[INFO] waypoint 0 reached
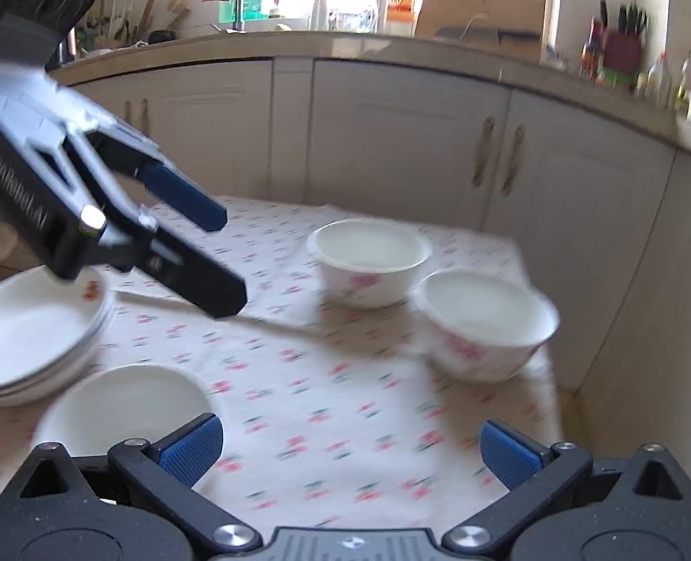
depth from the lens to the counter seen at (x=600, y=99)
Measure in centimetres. Maybe 56.5 cm.
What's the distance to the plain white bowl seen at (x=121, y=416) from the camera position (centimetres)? 22.6 cm.
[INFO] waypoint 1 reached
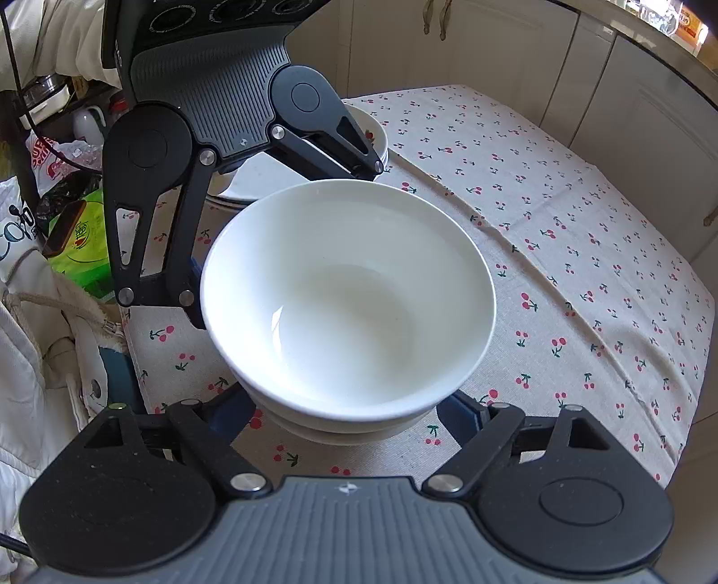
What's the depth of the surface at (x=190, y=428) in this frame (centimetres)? I'd estimate 7.5 cm.
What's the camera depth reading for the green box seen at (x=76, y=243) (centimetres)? Approximately 53.4 cm.
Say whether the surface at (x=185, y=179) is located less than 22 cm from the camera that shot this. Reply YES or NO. YES.
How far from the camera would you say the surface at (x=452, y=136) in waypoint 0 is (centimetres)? It's 72.7 cm away.
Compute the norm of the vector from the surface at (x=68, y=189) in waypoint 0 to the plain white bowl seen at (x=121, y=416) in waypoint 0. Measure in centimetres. 19.6 cm
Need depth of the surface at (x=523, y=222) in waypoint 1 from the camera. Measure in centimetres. Maybe 28.2 cm.
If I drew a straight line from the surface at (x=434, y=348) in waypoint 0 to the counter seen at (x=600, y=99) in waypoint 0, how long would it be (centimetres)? Around 61.7 cm.
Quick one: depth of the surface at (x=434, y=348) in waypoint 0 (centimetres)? Somewhere near 29.0 cm.
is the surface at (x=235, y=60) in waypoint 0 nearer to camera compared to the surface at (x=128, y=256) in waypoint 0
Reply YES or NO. NO.
